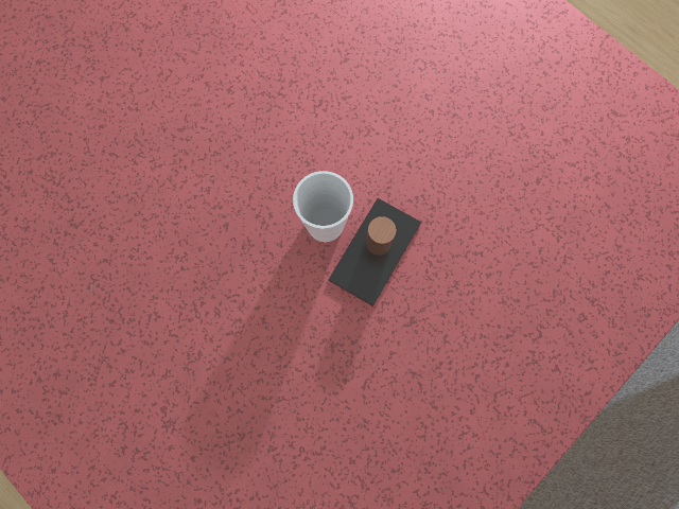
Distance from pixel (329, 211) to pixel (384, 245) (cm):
10.3
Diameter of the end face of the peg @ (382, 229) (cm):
3.3
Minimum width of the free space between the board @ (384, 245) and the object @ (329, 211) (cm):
1.7
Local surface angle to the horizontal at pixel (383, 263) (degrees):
0
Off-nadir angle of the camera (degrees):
13
